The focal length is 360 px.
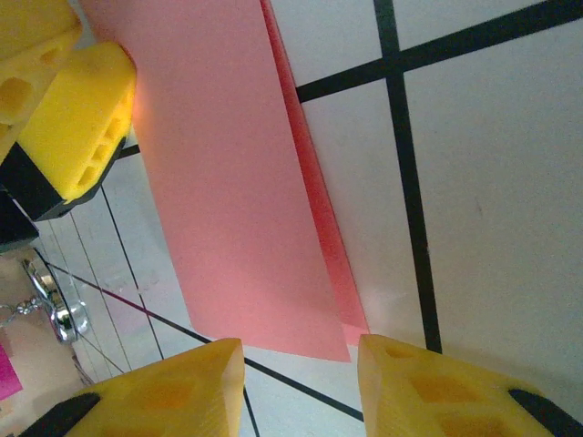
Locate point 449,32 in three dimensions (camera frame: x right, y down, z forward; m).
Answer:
(0.028, -0.033, 0.062)

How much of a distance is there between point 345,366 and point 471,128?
0.262 feet

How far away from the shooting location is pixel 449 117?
6.7cm

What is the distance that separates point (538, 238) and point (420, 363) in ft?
0.108

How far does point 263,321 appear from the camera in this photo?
13.8 cm

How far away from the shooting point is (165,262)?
0.187 meters

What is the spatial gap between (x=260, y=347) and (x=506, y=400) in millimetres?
101

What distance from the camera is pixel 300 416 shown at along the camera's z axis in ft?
0.469

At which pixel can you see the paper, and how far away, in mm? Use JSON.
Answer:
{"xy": [228, 181], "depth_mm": 123}

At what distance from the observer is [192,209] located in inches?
5.71

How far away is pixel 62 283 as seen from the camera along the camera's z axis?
1.438ft

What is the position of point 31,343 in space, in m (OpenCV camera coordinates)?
(-0.426, 0.199, 0.583)

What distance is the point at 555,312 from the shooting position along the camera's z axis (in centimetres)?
6.6

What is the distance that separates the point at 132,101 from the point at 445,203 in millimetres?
134

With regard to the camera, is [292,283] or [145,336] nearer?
[292,283]

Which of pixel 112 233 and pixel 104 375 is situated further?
pixel 104 375

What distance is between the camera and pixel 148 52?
0.430 ft

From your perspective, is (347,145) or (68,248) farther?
(68,248)
